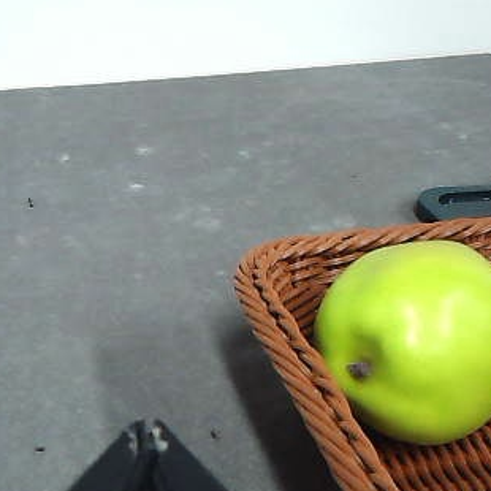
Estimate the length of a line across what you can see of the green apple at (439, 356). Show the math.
Actual size: about 7.2 cm
Opposite edges: (366, 254), (486, 422)
Apparent size = sqrt((486 - 366)^2 + (422 - 254)^2) = 206 px
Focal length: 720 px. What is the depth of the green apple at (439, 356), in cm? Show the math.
Depth = focal length * actual size / apparent size = 720 * 7.2 / 206 = 25.2 cm
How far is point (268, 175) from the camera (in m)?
0.528
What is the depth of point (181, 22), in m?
0.709
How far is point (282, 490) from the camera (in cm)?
27.7
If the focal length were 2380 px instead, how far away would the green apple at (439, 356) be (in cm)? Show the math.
Depth = focal length * actual size / apparent size = 2380 * 7.2 / 206 = 83.2 cm
